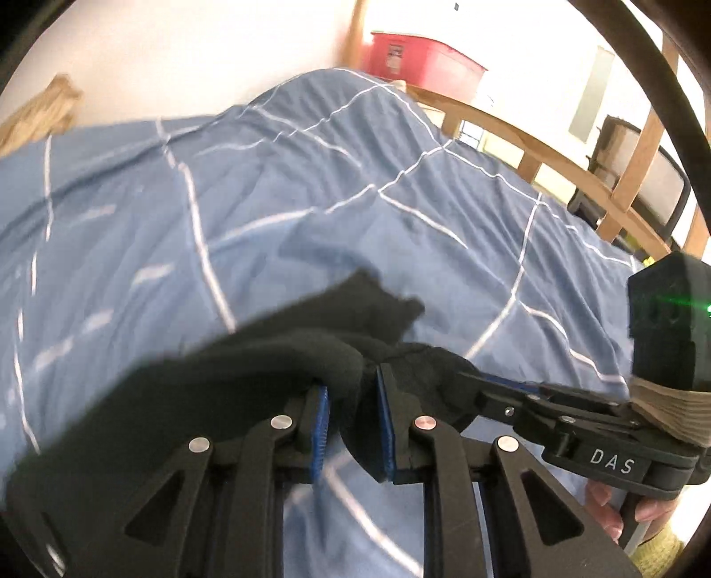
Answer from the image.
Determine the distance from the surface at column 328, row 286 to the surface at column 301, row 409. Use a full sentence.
The segment joining the surface at column 328, row 286 and the surface at column 301, row 409 has a length of 23.3cm.
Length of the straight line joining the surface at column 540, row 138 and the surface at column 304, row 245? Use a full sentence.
From the surface at column 540, row 138 to the surface at column 304, row 245 it is 226.6cm.
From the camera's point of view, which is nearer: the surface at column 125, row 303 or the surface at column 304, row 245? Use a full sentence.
Comparing the surface at column 125, row 303 and the surface at column 304, row 245, the smaller distance from the camera belongs to the surface at column 125, row 303.
